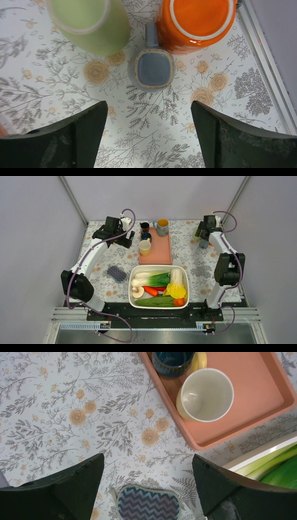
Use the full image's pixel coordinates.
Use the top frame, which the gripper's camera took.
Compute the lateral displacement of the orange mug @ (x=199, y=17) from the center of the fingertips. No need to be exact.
right by 5 cm
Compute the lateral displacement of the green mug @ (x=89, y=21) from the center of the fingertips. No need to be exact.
left by 5 cm
